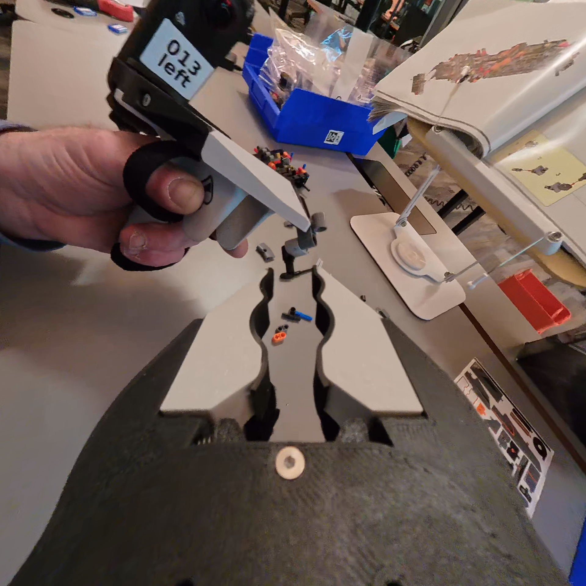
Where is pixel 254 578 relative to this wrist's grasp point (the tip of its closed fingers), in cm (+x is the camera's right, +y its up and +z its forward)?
(-0.6, -5.7, -11.6)

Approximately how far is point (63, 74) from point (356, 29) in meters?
0.472

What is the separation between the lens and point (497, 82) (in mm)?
301

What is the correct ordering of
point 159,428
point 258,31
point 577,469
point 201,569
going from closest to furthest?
1. point 201,569
2. point 159,428
3. point 577,469
4. point 258,31

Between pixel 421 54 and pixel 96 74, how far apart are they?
0.531 m

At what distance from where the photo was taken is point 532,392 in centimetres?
39.3

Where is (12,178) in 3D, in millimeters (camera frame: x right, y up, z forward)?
(-166, 68, 146)

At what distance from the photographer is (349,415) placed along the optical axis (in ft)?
0.226

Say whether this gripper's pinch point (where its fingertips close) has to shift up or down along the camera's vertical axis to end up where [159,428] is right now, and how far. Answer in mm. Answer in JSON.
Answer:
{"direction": "down", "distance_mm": 47}

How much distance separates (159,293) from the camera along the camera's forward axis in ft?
0.854

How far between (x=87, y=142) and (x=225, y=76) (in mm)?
627

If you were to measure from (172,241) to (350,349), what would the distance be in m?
0.152

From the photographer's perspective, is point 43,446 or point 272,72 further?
point 272,72

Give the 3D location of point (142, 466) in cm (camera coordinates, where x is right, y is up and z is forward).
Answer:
(-3.2, -3.7, 5.2)

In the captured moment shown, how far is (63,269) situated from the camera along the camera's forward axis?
23.9 centimetres

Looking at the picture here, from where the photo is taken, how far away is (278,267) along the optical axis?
0.338 m

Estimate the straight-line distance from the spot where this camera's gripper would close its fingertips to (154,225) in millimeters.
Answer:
102

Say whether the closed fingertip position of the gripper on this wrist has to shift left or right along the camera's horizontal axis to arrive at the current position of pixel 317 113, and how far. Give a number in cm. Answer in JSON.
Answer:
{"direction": "right", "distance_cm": 4.7}

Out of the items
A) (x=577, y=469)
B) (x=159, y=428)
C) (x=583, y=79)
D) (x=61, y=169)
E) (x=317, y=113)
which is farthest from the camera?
(x=317, y=113)

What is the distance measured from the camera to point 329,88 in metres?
0.515

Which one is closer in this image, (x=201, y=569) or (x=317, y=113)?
(x=201, y=569)

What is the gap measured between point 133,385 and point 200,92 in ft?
2.086

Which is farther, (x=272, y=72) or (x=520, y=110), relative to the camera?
(x=272, y=72)

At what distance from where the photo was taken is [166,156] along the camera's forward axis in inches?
5.10

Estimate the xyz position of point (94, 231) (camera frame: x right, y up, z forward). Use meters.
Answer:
(-0.140, 0.043, 0.173)

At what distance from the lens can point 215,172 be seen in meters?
0.134

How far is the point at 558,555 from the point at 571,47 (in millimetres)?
560
